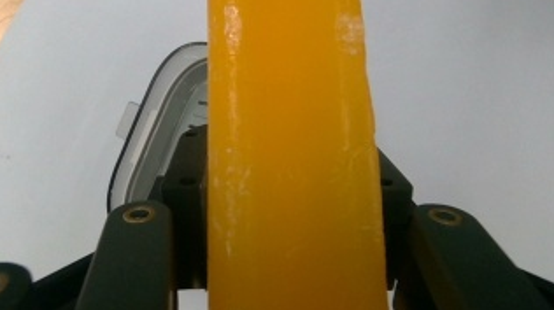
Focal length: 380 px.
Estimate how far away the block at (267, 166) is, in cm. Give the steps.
True size ≈ 3.4 cm
Opposite edges: (207, 166), (379, 166)
Size in pixels = 379 − 207 = 172 px
Depth = focal length × true size / size in pixels = 380 × 3.4 / 172 = 7.5 cm
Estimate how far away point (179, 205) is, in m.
0.083
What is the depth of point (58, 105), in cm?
27.7
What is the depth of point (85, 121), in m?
0.272
